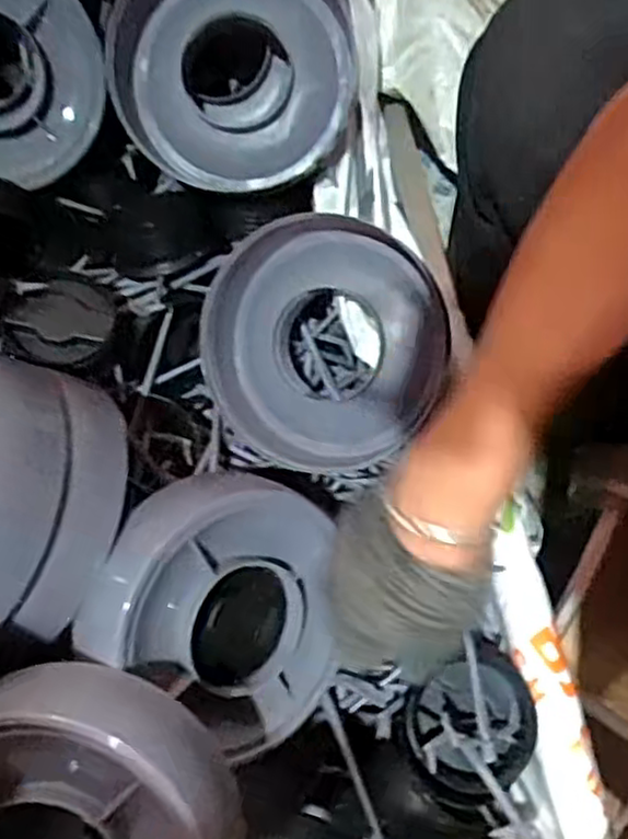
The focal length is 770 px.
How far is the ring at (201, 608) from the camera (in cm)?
42.5
